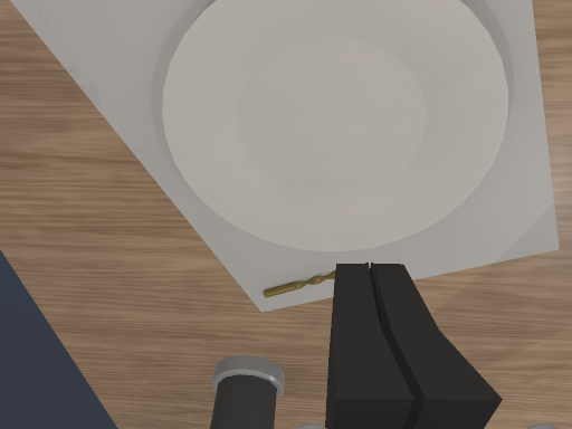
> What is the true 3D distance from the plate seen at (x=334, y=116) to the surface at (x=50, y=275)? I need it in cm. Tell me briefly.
As the crow flies, the plate seen at (x=334, y=116) to the surface at (x=50, y=275) is 34.7 cm.
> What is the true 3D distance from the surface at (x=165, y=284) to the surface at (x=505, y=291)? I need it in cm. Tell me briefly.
As the crow flies, the surface at (x=165, y=284) to the surface at (x=505, y=291) is 33.8 cm.
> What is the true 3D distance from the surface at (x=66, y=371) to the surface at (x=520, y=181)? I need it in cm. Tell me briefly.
As the crow flies, the surface at (x=66, y=371) to the surface at (x=520, y=181) is 239.0 cm.
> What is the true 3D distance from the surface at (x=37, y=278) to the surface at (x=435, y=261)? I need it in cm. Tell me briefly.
As the crow flies, the surface at (x=37, y=278) to the surface at (x=435, y=261) is 40.3 cm.
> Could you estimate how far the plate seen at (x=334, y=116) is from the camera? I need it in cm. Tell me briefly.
The plate seen at (x=334, y=116) is at a depth of 33.9 cm.
